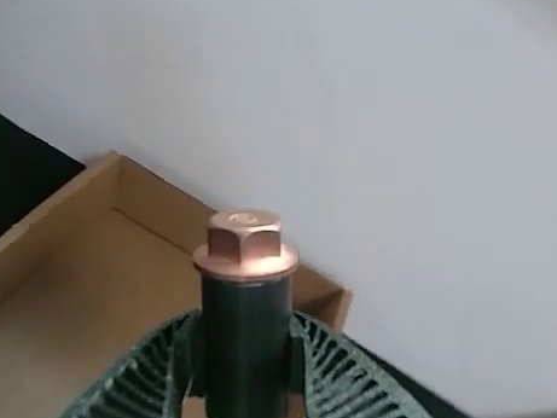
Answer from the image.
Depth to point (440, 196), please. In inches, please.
11.1 inches
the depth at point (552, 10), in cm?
21.6 centimeters
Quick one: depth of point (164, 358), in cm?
10.9 centimeters
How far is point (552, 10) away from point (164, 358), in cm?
19.9 centimeters
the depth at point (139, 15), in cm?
28.5 centimeters
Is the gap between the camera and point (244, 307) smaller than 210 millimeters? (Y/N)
Y
